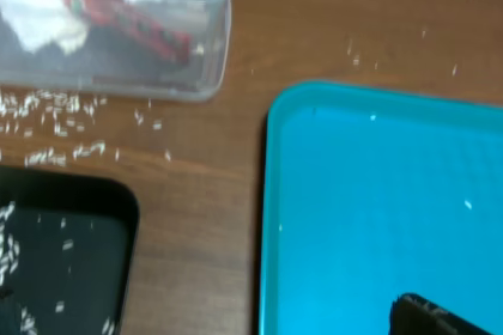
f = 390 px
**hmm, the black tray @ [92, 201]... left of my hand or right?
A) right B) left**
B) left

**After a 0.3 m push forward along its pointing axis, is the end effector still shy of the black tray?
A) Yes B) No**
B) No

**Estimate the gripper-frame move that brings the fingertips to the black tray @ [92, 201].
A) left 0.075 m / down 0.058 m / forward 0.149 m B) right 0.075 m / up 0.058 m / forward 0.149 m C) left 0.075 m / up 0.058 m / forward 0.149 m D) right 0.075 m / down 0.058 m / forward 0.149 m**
A) left 0.075 m / down 0.058 m / forward 0.149 m

